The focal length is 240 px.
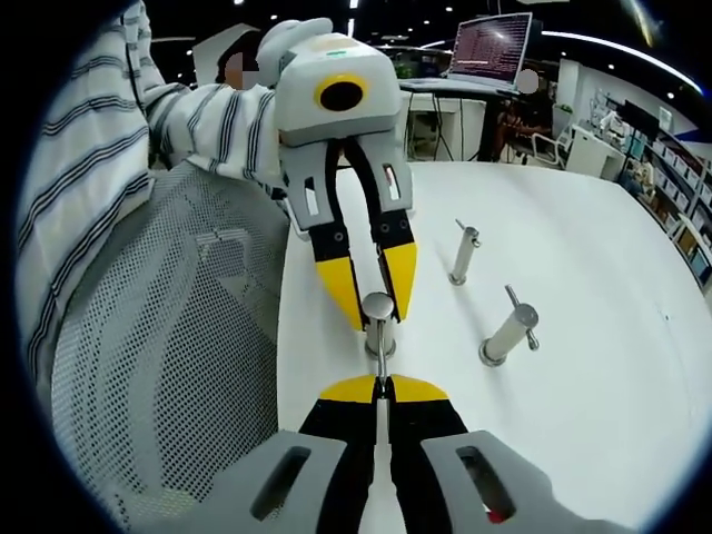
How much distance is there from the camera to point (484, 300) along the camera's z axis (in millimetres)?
213

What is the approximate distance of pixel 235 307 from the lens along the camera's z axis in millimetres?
209

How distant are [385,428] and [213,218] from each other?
0.26 meters

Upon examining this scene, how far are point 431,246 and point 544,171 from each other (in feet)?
1.54

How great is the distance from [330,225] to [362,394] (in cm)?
9.5

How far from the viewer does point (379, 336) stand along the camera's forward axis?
5.40 inches

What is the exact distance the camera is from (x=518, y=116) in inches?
55.89

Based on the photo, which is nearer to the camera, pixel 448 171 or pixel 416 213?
pixel 416 213

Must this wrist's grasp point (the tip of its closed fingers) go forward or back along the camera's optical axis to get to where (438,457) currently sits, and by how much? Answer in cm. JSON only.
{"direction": "back", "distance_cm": 8.0}

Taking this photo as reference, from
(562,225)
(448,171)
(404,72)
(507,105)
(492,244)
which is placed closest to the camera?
(492,244)

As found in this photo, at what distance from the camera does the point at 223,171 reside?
0.690 feet

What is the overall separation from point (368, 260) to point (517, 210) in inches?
10.21

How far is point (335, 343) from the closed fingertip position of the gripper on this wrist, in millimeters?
76

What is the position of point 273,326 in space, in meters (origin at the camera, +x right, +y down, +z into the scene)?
(-0.109, 0.060, 0.242)

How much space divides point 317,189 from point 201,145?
0.618 ft

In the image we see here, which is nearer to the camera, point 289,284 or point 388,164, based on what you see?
point 388,164

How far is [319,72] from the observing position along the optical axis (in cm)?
8.5

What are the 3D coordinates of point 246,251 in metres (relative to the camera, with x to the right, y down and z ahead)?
(-0.143, -0.024, 0.244)

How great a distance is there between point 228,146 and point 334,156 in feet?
0.49

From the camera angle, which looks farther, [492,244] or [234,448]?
[492,244]

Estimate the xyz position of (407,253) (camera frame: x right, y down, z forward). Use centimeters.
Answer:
(2.2, -1.2, 14.2)

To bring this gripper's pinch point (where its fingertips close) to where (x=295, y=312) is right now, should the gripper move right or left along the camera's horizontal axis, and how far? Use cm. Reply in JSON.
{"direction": "left", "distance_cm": 7.6}

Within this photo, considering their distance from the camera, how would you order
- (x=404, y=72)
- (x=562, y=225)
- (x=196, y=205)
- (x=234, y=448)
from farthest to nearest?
(x=404, y=72) → (x=562, y=225) → (x=196, y=205) → (x=234, y=448)

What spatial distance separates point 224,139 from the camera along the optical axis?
0.19 m

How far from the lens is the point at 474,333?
19.1cm

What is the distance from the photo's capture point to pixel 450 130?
1630 millimetres

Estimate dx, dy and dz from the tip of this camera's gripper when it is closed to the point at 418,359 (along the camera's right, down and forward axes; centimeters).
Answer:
(3.5, 0.9, 5.4)
